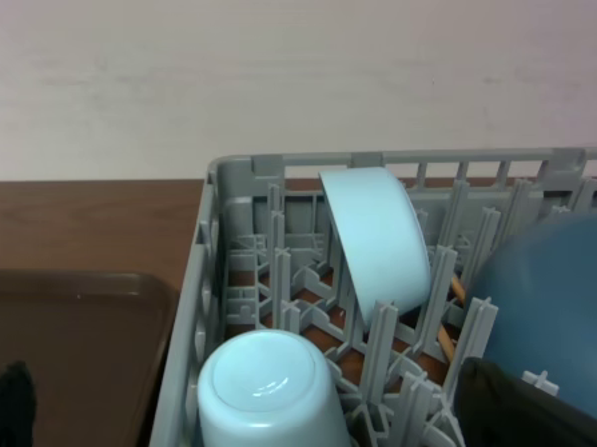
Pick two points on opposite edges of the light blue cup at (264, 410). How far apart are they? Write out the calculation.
Actual size ≈ 5.5 cm
Endpoints: (200, 420), (337, 400)
Size in pixels = sqrt((337 - 200)^2 + (420 - 400)^2) = 138 px
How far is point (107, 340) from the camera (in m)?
0.344
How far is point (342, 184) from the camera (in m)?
0.273
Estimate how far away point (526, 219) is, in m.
0.414
